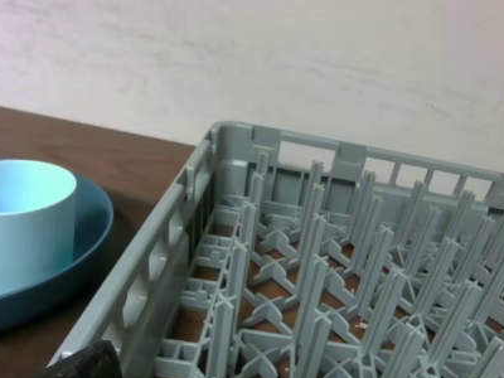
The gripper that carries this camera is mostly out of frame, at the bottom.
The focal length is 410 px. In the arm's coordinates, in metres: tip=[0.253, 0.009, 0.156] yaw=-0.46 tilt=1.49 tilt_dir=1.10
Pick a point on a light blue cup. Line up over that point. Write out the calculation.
Light blue cup: at (5, 199)
Going straight down, the gripper lands: below the image
Offset right in the image ≈ -0.209 m
Offset up in the image ≈ 0.196 m
Image right, in the arm's axes = (cos(yaw), sin(yaw)) = (cos(-0.46), sin(-0.46)) = (0.896, -0.444)
Image up, in the arm's axes = (-sin(yaw), cos(yaw)) = (0.444, 0.896)
Move = offset right × image right + offset up × image up = -0.209 × (0.896, -0.444) + 0.196 × (0.444, 0.896) = (-0.100, 0.268) m
Target = tip + move = (0.253, 0.009) + (-0.100, 0.268) = (0.153, 0.277) m
Distance to move = √((-0.100)² + 0.268²) = 0.286 m
Lined up already (within 0.02 m)? 0.286 ≥ 0.02, so no
